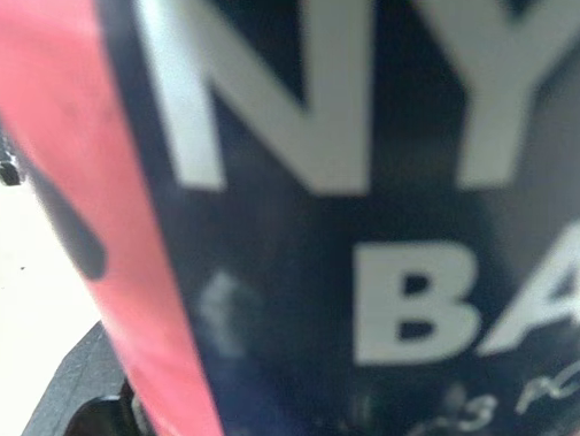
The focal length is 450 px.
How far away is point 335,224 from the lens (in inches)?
1.58

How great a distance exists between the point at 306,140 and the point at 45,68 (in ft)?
0.080

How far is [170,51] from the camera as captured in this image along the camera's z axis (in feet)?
0.117

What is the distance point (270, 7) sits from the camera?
0.034 meters

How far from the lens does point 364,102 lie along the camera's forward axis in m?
0.036

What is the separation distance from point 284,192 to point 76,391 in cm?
4.3

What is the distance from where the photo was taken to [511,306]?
0.045 m

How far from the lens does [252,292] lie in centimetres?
4.3

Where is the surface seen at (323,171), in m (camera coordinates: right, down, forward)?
(0.003, -0.004, 0.039)

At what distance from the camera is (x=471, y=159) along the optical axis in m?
0.038

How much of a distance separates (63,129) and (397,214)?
3.2 cm

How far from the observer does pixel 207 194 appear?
1.57 inches

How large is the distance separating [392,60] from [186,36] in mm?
16

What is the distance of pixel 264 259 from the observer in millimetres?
42

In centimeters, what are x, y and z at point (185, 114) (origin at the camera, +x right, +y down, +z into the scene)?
(-0.9, -0.9, 3.7)

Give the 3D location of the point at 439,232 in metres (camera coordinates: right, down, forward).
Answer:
(0.014, 0.001, 0.041)
